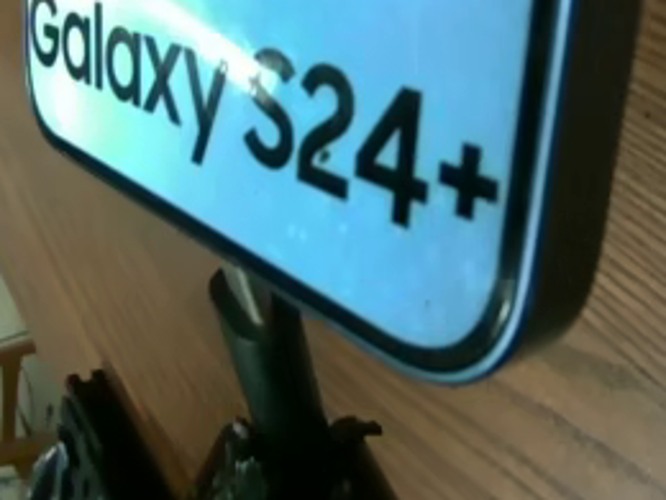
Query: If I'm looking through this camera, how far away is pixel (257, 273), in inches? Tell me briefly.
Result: From the lens, pixel (257, 273) is about 2.6 inches away.
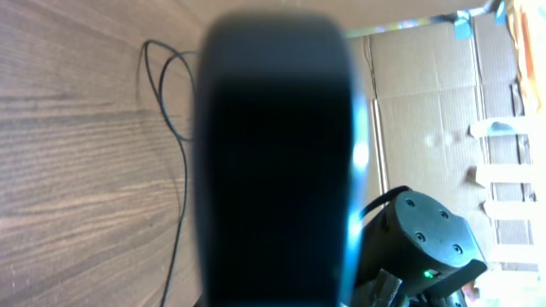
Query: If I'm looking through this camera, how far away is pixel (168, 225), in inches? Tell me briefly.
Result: From the lens, pixel (168, 225) is about 20.4 inches away.
